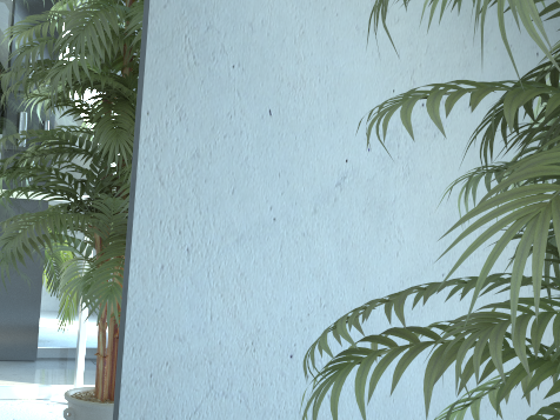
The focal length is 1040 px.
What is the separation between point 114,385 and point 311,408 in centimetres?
45

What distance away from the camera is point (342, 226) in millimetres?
2297

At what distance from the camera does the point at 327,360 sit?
229 centimetres

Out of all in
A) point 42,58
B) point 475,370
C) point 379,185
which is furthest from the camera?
point 379,185

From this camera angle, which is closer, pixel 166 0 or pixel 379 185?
pixel 166 0

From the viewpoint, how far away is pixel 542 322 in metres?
1.12

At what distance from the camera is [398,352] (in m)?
1.26

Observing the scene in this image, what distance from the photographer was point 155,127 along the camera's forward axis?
2079 mm

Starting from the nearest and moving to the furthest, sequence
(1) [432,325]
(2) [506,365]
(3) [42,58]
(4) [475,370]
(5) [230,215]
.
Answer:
(4) [475,370]
(1) [432,325]
(3) [42,58]
(5) [230,215]
(2) [506,365]

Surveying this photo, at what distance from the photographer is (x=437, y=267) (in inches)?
95.3

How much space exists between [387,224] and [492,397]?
0.83 meters

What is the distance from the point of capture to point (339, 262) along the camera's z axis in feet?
7.53

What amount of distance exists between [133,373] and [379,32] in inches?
36.0

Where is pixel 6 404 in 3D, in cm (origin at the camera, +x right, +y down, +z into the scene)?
(-52, 37, 197)

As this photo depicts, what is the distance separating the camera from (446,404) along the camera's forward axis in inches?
96.4

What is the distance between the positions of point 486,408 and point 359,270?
49cm

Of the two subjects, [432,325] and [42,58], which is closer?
[432,325]

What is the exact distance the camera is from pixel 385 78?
91.9 inches

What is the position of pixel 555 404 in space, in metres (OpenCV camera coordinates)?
(0.35, 0.25, 1.40)

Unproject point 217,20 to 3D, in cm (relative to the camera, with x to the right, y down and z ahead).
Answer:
(-13, -39, 213)

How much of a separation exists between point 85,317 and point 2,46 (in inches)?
21.7

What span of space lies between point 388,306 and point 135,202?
32.0 inches
